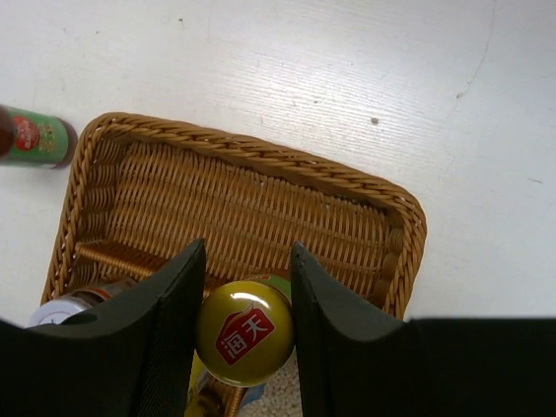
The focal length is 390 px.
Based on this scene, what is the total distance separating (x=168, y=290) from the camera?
0.095m

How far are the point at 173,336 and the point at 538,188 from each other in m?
0.347

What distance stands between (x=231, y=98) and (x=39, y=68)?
0.680 feet

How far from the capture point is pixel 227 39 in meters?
0.360

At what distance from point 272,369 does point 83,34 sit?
0.393 meters

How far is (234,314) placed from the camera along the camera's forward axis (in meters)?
0.119

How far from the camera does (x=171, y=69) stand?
0.369m

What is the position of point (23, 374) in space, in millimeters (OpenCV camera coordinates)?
(-28, 18, 41)

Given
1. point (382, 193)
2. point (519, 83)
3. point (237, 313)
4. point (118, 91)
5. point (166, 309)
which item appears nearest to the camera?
point (166, 309)

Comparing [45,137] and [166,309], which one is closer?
[166,309]

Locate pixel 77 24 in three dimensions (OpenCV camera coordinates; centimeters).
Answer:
(-20.3, -18.6, 37.9)

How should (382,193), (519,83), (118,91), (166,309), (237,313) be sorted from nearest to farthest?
1. (166,309)
2. (237,313)
3. (382,193)
4. (519,83)
5. (118,91)

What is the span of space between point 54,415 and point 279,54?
13.84 inches

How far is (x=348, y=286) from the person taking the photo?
1.150 feet

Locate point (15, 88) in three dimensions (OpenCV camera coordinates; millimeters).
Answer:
(-276, -126, 391)

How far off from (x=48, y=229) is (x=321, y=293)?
39.1cm

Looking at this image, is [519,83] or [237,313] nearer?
[237,313]

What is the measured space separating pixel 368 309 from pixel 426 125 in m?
0.295

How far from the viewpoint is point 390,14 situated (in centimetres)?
34.1

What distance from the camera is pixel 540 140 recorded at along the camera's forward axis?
1.086 feet

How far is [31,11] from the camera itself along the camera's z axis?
38.4 cm

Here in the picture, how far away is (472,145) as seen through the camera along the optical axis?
1.109 feet

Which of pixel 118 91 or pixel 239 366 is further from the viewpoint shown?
pixel 118 91
